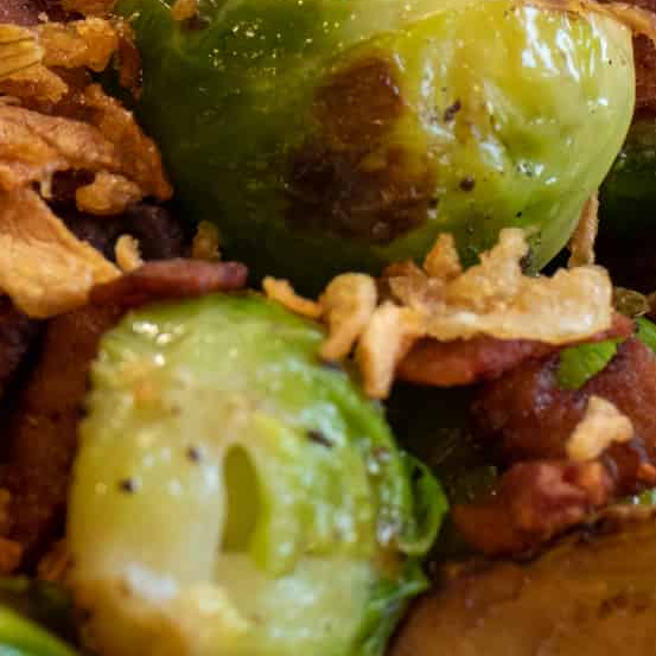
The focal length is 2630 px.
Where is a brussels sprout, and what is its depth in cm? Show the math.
Location: (369, 84)
Opposite edges: (121, 8), (617, 140)
Size in pixels = sqrt((617 - 121)^2 + (140 - 8)^2) = 513 px
Physical size ≈ 3.5 cm
Distance from the camera = focal length * physical size / size in pixels = 2630 * 3.5 / 513 = 17.9 cm
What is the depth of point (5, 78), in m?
0.183
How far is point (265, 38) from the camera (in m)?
0.179
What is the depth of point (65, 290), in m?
0.173
